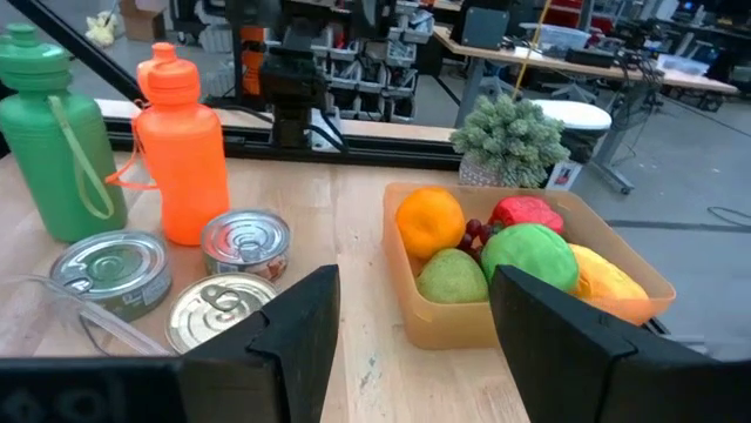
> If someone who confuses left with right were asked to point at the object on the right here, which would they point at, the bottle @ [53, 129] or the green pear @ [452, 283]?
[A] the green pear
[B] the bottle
B
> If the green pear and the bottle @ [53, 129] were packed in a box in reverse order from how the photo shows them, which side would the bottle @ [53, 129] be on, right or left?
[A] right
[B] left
A
